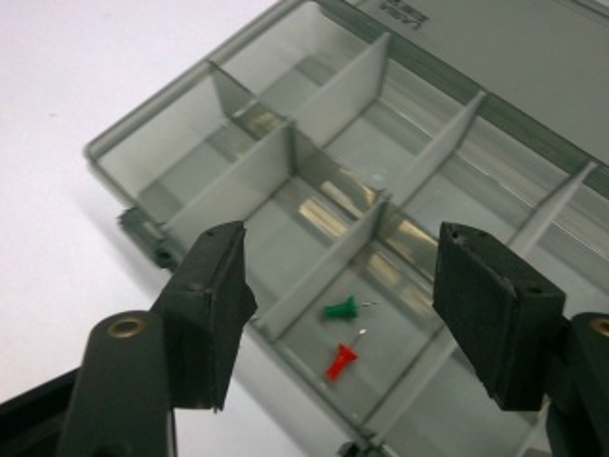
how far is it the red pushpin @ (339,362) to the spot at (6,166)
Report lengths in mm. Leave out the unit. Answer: 188
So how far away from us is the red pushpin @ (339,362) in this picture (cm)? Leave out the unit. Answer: 15.9
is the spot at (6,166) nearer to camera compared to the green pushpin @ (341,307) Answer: No.
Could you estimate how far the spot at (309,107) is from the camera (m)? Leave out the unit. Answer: 0.166
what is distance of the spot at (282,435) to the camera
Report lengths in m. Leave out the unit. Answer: 0.156
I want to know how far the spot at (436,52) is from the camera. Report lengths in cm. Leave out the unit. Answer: 22.2
